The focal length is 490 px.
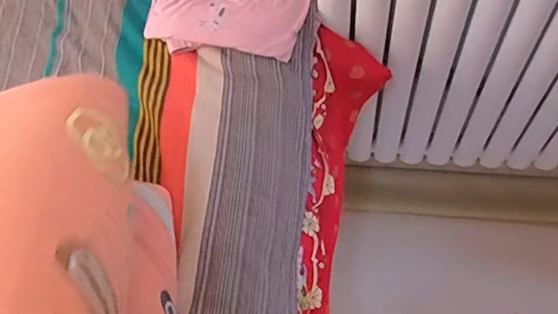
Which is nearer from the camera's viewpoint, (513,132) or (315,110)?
(315,110)

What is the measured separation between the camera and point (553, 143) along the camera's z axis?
1.121 meters

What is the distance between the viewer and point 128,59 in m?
0.823

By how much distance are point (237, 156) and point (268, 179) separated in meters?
0.060

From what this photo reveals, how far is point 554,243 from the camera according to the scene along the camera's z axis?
1.349m

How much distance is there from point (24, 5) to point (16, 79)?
16.1cm

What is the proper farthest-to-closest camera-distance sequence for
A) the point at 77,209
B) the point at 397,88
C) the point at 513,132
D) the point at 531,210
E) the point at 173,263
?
the point at 531,210, the point at 513,132, the point at 397,88, the point at 173,263, the point at 77,209

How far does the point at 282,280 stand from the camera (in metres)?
0.713

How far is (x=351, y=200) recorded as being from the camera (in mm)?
1351

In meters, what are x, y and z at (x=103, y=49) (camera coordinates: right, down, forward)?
(-0.302, -0.186, 0.838)

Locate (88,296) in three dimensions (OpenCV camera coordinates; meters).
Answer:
(-0.157, 0.115, 0.421)

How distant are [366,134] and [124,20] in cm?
61.1

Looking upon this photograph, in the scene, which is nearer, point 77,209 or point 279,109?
point 77,209

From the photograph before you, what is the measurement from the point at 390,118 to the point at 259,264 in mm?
562

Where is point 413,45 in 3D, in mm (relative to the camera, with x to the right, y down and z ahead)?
(254, -211, 894)

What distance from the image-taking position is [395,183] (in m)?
1.323

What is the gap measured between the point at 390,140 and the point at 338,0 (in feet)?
1.562

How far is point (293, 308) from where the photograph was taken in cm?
72.2

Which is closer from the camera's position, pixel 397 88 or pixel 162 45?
pixel 162 45

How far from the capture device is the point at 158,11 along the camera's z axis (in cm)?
84.9

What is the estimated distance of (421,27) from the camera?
845mm

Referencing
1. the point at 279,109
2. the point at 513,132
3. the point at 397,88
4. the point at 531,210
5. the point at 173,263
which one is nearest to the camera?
the point at 173,263
